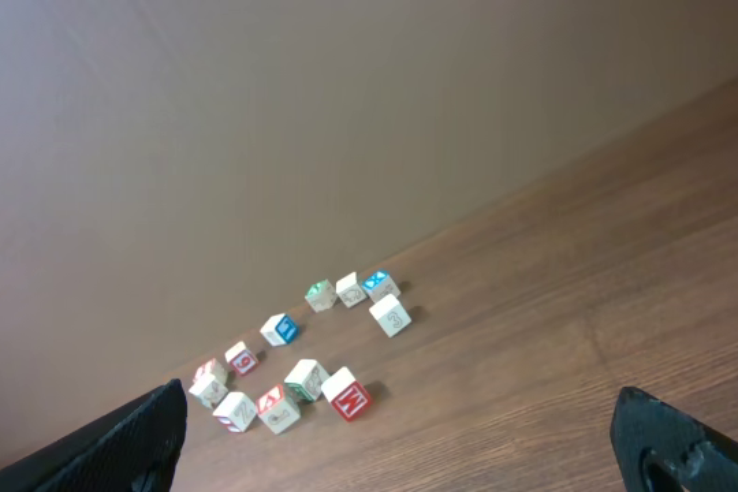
By how much, and which way, is the red-lettered cube seen at (346, 395) off to the side of the gripper? A rough figure will do.
Answer: left: 5 cm
fingertips to the pale cube seen at (390, 313), forward component along the tool axis only? A rough figure will do.
Answer: 32 cm
Must the jaws be moved left so they line up with the pale cube seen at (390, 313)? Answer yes or no.
Answer: yes
